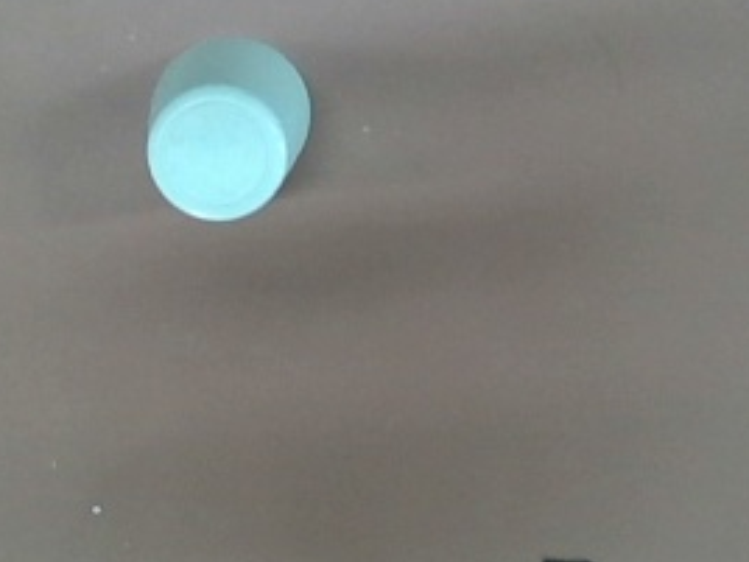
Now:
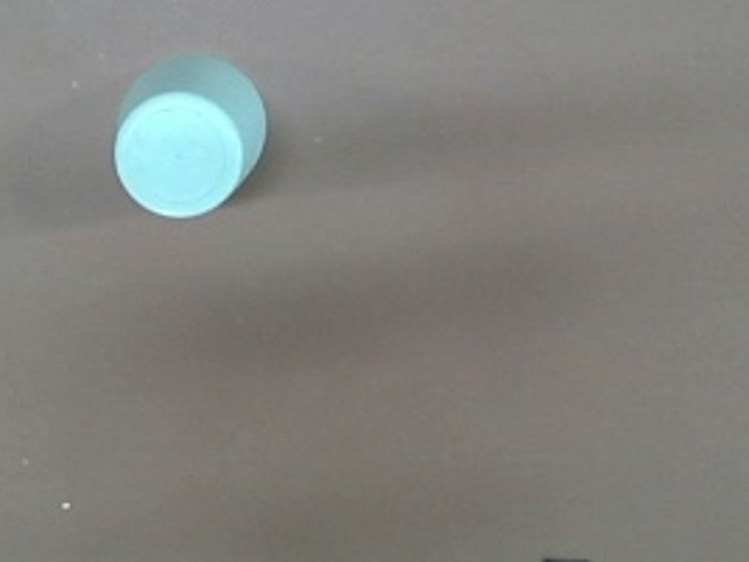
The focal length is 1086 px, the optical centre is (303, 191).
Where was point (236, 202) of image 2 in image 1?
[277, 201]
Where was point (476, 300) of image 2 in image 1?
[533, 299]
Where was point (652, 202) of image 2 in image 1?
[726, 196]
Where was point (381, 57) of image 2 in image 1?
[435, 39]
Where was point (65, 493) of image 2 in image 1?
[96, 496]
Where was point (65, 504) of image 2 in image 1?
[96, 507]
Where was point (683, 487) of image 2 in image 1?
out of view
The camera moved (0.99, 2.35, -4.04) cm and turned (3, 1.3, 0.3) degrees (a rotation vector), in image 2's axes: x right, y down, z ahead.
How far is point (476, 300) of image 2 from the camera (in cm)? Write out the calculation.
In image 1: (533, 299)
Lens distortion: small
Without the rotation = (533, 299) rotated by (-3, -1.3, -0.3) degrees = (510, 355)
Parallax in y = 355 − 300 = 55 px
Pixels from centre = 355 − 191 = 164 px
Depth = (focal length × move down − pixels from centre × move ahead) / parallax = (1086 × 2.35 − 164 × (-4.04)) / 55 = (2552.1 − (-662.56)) / 55 = 3214.66 / 55 = 58.4 cm
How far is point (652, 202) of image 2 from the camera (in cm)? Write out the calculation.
In image 1: (726, 196)
Lens distortion: small
Without the rotation = (726, 196) rotated by (-3, -1.3, -0.3) degrees = (699, 251)
Parallax in y = 251 − 202 = 49 px
Pixels from centre = 251 − 191 = 60 px
Depth = (focal length × move down − pixels from centre × move ahead) / parallax = (1086 × 2.35 − 60 × (-4.04)) / 49 = (2552.1 − (-242.4)) / 49 = 2794.5 / 49 = 57.0 cm
